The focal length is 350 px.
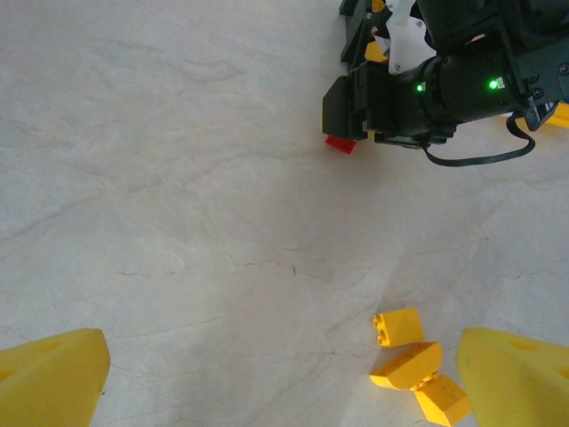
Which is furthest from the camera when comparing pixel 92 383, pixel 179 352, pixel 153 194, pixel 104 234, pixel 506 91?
pixel 153 194

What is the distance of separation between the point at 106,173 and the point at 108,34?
18.0 cm

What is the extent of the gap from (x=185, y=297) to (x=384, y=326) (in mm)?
186

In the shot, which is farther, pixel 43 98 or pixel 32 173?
pixel 43 98

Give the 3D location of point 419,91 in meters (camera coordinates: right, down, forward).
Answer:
(0.111, -0.098, 0.276)

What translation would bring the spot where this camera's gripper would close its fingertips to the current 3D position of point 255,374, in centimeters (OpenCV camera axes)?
(-2.1, 10.3, 20.8)

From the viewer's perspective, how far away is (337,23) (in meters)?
0.488

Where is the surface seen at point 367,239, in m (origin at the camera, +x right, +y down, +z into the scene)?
(0.094, 0.027, 0.374)

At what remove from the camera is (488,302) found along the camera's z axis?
37.8cm

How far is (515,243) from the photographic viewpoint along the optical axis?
1.367 feet

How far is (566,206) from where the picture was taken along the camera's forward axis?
458 mm

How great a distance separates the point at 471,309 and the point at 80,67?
49.4 centimetres

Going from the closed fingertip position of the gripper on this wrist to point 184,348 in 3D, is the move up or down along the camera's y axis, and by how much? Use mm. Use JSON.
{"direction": "down", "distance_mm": 78}

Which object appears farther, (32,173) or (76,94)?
(76,94)

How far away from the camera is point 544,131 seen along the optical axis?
50.4 centimetres

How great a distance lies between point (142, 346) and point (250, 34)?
1.253ft

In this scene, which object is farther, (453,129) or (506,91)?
(453,129)

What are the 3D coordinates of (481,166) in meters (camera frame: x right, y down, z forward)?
(0.262, -0.062, 0.450)

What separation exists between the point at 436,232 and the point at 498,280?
3.47 inches

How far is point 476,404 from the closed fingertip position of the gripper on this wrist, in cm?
5.0

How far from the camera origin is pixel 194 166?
0.359 metres

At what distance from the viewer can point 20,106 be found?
1.119 ft

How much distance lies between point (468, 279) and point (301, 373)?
21.5 centimetres

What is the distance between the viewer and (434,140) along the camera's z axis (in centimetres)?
33.5

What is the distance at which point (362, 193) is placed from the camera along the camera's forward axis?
39.3 centimetres

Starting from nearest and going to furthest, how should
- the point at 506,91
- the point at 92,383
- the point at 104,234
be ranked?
the point at 92,383 → the point at 506,91 → the point at 104,234

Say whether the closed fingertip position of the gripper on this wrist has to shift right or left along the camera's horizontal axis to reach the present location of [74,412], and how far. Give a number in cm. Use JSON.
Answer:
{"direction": "left", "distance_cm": 4.8}
